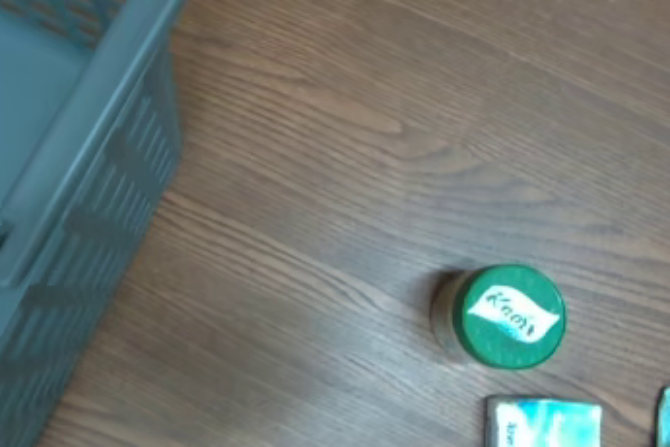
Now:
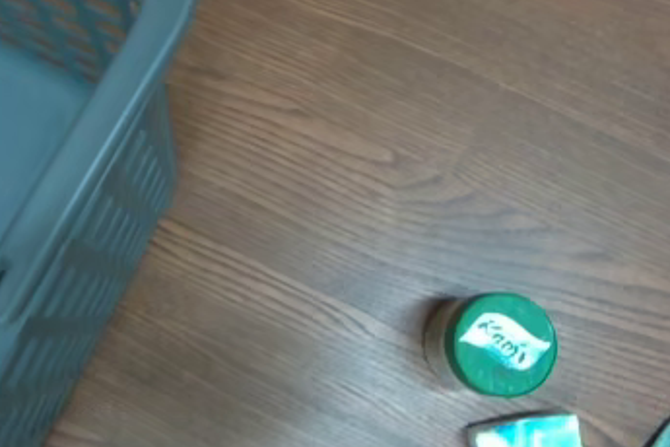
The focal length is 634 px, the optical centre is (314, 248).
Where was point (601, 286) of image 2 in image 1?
[610, 259]
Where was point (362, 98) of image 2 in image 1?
[369, 67]
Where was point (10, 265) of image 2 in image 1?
[13, 228]
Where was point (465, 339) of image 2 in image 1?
[473, 311]
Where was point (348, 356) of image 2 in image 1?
[354, 329]
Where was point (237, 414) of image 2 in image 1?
[243, 387]
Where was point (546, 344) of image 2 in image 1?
[555, 317]
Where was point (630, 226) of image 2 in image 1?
[640, 199]
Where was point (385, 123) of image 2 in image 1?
[392, 93]
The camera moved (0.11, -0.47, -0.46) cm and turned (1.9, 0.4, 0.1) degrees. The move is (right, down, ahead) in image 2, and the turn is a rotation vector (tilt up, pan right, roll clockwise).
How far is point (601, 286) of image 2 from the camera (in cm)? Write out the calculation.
In image 1: (610, 259)
Lens distortion: small
With the camera's turn undone = (610, 259) rotated by (-1.9, -0.4, -0.1) degrees = (605, 279)
Disparity in y = 279 - 286 = -7 px, too small to triangulate
Depth ≈ 48.6 cm
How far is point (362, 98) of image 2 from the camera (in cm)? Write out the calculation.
In image 1: (369, 67)
Lens distortion: small
With the camera's turn undone = (369, 67) rotated by (-1.9, -0.4, -0.1) degrees = (364, 90)
Disparity in y = 90 - 98 = -8 px, too small to triangulate
Depth ≈ 49.9 cm
